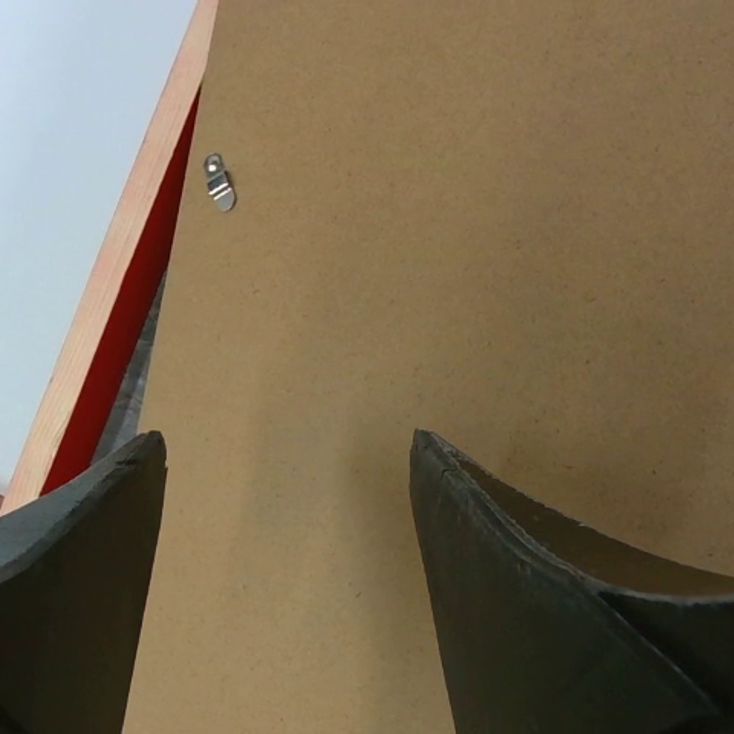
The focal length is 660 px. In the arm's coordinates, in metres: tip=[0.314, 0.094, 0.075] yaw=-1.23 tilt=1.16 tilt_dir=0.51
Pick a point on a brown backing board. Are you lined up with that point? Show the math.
Brown backing board: at (571, 253)
Going straight down, the gripper lands at: (351, 465)
Gap right in the picture ≈ 0.066 m
Gap up in the picture ≈ 0.053 m
Picture right, in the arm's axes = (cos(yaw), sin(yaw)) = (cos(-1.23), sin(-1.23)) = (0.334, -0.942)
Picture up, in the arm's axes = (-sin(yaw), cos(yaw)) = (0.942, 0.334)
Move = gap right * picture right + gap up * picture up = 0.066 * (0.334, -0.942) + 0.053 * (0.942, 0.334) = (0.072, -0.044) m
Target = tip + move = (0.314, 0.094) + (0.072, -0.044) = (0.386, 0.050) m
Length of the move = sqrt(0.072^2 + (-0.044)^2) = 0.084 m
Lined up (within 0.02 m)? 0.084 >= 0.02, so no
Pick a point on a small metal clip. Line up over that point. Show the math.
Small metal clip: at (214, 168)
Going straight down, the gripper lands at: (351, 465)
Gap right in the picture ≈ -0.044 m
Gap up in the picture ≈ 0.104 m
Picture right, in the arm's axes = (cos(yaw), sin(yaw)) = (cos(-1.23), sin(-1.23)) = (0.334, -0.942)
Picture up, in the arm's axes = (-sin(yaw), cos(yaw)) = (0.942, 0.334)
Move = gap right * picture right + gap up * picture up = -0.044 * (0.334, -0.942) + 0.104 * (0.942, 0.334) = (0.083, 0.076) m
Target = tip + move = (0.314, 0.094) + (0.083, 0.076) = (0.397, 0.170) m
Length of the move = sqrt(0.083^2 + 0.076^2) = 0.113 m
Lined up to begin with (within 0.02 m)? 0.113 >= 0.02, so no
